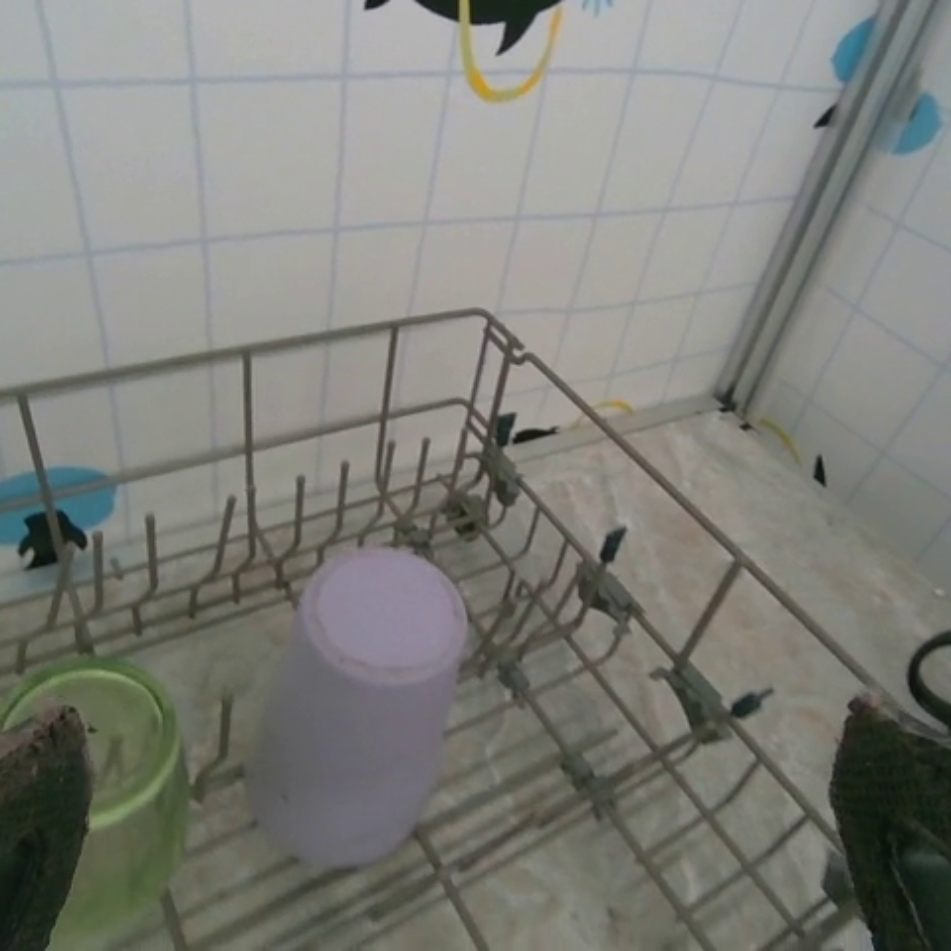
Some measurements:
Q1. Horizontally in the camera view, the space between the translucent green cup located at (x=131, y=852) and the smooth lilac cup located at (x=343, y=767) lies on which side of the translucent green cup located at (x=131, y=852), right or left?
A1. right

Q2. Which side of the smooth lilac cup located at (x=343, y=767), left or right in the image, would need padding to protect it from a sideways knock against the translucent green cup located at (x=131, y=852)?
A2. left

